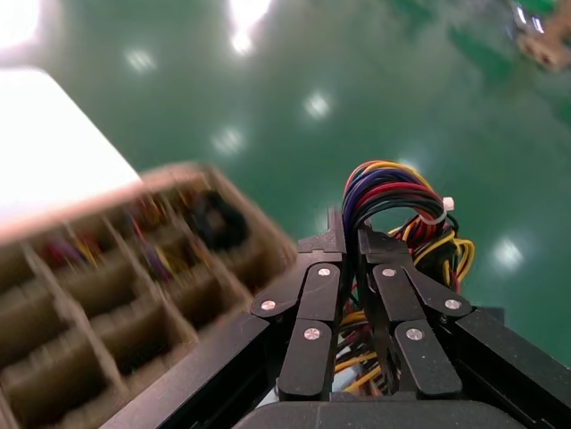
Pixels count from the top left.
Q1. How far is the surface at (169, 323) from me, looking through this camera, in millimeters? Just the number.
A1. 539

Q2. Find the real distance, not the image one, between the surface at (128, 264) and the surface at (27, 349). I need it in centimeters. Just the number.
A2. 16

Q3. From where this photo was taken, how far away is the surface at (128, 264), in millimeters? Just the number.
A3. 561

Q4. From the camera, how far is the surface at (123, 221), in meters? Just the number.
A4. 0.60

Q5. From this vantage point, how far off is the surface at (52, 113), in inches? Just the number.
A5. 41

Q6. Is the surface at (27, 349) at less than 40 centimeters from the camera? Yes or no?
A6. No.

